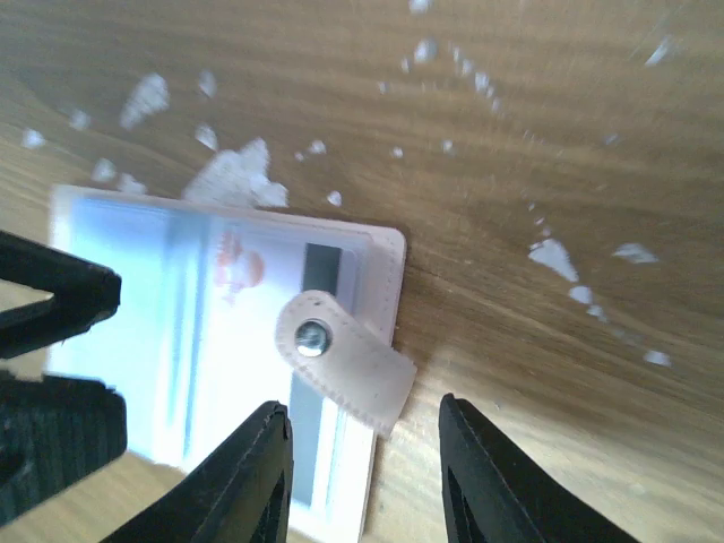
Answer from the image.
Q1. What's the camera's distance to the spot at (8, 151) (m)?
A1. 0.211 m

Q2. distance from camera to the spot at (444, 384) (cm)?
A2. 13.1 cm

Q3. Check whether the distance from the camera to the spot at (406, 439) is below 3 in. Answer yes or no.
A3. No

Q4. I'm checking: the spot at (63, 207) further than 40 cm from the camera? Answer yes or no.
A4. No

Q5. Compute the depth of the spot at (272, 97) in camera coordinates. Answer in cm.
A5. 15.1 cm

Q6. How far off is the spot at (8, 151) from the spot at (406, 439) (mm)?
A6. 228 mm

